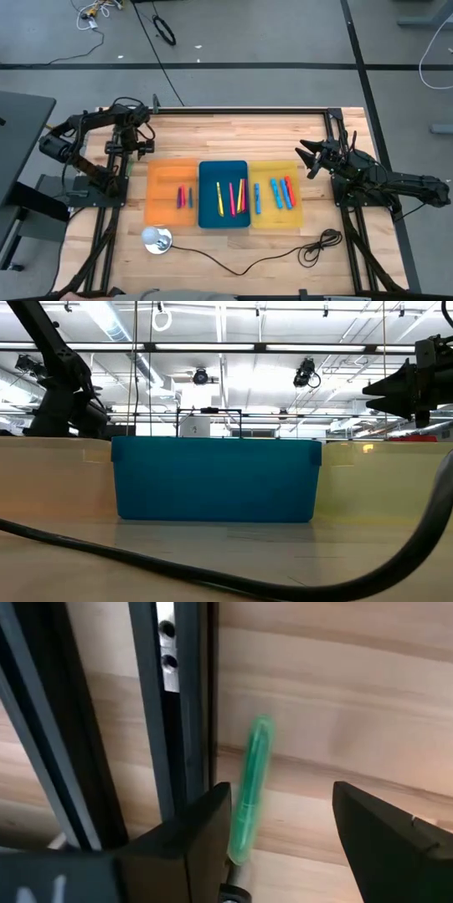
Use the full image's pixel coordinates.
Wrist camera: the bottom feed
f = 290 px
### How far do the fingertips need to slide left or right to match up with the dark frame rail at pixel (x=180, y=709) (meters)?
About 0.037 m left.

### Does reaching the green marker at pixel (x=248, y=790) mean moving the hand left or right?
The answer is left.

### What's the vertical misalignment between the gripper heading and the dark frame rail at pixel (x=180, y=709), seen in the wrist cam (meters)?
A correction of 0.034 m up.

